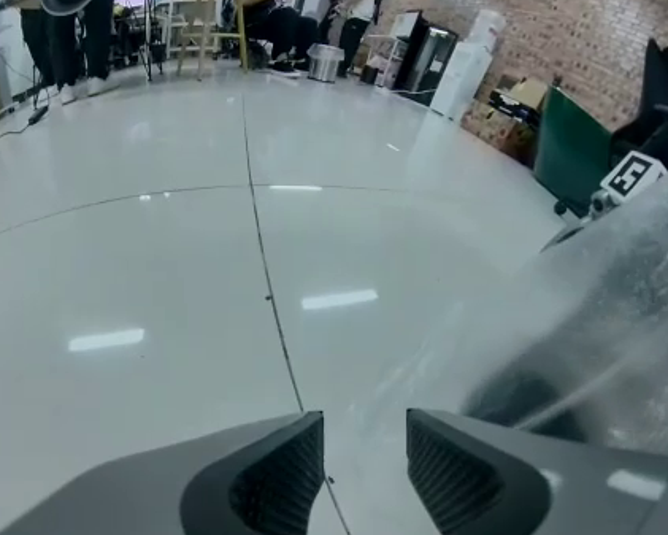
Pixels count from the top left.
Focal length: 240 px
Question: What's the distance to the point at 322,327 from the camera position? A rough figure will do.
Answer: 23 cm

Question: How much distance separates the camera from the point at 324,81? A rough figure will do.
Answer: 186 cm

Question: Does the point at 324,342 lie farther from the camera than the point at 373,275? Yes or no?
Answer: No

